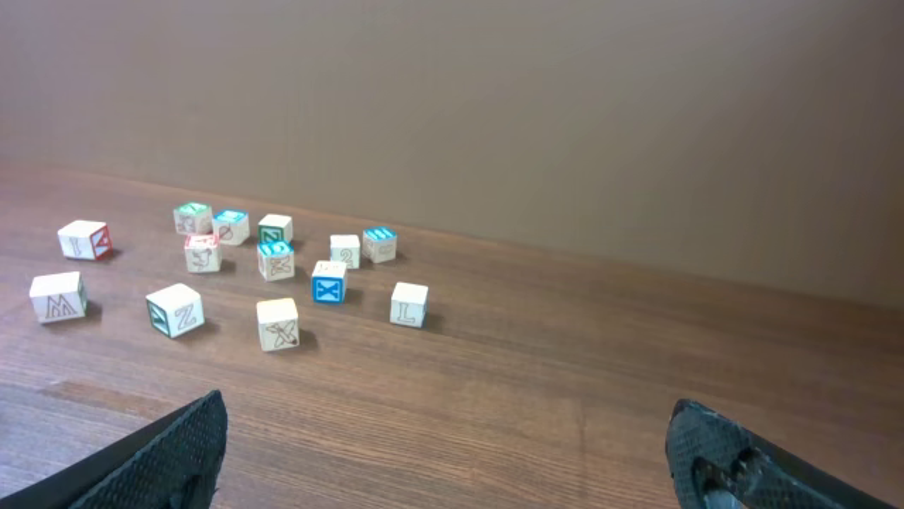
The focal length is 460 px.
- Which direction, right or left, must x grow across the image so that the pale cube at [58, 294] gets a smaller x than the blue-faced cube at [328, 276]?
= right
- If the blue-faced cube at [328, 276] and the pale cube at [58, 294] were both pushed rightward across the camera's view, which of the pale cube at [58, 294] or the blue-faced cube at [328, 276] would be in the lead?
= the blue-faced cube
